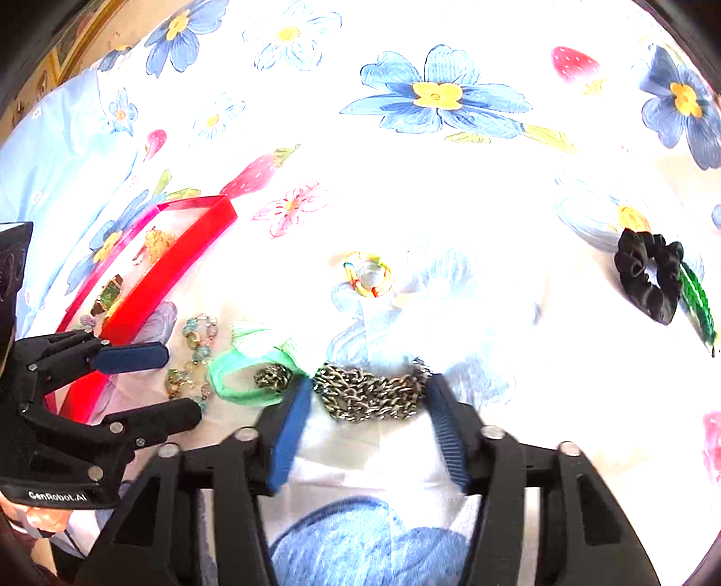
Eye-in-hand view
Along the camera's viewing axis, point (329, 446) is 11 cm out.
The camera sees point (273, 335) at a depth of 12 cm.
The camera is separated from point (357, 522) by 8 cm.
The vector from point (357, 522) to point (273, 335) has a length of 9 cm.
